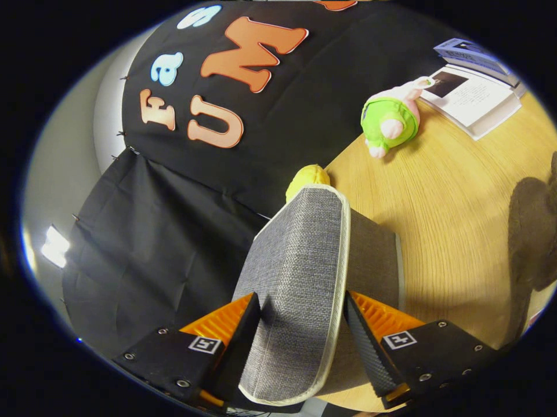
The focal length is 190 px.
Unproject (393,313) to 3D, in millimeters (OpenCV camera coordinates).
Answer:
(70, 76, 85)

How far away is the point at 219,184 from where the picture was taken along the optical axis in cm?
113.2

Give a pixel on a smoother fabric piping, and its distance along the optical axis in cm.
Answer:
(343, 278), 12.9 cm

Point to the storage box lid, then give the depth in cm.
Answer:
(300,278), 13.2 cm

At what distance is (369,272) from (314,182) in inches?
14.56

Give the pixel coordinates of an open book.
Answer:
(471, 95)

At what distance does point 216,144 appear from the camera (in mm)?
873

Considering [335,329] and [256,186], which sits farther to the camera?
[256,186]

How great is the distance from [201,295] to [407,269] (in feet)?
3.128

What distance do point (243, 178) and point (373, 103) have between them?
0.840 meters

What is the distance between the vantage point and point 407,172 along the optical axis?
0.955 ft

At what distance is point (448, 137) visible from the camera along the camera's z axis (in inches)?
8.09

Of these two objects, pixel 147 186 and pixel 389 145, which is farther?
pixel 147 186

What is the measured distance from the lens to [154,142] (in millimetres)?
960

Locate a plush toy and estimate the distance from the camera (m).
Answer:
[391,119], 0.243 m

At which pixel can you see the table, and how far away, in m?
(445, 208), 0.186 m

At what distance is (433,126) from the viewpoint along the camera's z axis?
0.243 metres

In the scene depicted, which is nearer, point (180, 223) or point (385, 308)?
point (385, 308)

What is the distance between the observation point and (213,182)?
1131mm

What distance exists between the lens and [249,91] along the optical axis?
0.591 metres

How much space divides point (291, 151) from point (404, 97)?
1.923ft

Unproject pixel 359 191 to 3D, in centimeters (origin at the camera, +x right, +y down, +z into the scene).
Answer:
(19.0, -4.8, 41.9)
